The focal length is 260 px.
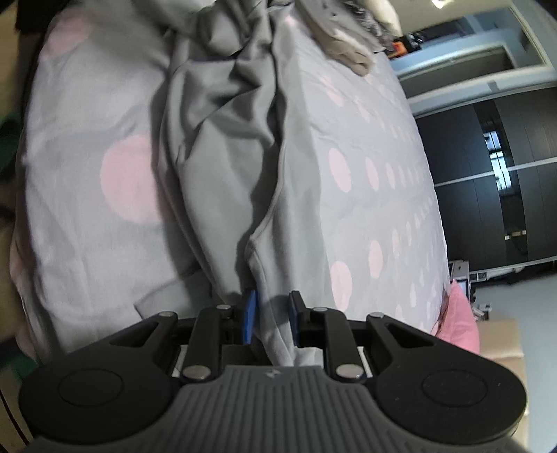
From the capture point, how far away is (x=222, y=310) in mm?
100

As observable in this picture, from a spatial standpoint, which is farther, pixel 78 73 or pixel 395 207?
pixel 395 207

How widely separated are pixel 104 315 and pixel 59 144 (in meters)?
0.127

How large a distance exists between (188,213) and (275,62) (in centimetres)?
16.0

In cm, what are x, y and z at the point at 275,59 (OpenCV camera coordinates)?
(0.0, -16.1, 20.4)

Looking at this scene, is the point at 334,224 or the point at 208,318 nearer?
the point at 208,318

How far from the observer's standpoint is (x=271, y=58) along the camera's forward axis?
0.203m

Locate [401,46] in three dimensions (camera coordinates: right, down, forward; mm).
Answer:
(1863, -2757, 2771)

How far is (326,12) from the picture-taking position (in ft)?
1.249

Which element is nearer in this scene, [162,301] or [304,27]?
[162,301]

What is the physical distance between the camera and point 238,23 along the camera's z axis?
180mm

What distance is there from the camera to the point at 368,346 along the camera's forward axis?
0.274 ft

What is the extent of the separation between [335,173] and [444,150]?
7.950 ft

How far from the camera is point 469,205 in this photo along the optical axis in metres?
1.990

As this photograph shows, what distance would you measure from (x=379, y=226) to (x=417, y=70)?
380.6 centimetres

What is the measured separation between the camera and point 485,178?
72.06 inches

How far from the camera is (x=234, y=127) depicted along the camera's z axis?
0.189 m

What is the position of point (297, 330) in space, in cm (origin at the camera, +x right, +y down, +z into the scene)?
(0.9, 3.8, 9.8)

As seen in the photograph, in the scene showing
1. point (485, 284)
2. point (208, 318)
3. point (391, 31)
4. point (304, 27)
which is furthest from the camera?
point (485, 284)

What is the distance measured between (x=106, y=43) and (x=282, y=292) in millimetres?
266

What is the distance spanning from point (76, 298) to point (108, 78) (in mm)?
174

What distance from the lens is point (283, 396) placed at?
47 mm

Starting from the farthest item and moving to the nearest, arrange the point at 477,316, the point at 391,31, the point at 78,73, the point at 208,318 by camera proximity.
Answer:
the point at 477,316 → the point at 391,31 → the point at 78,73 → the point at 208,318
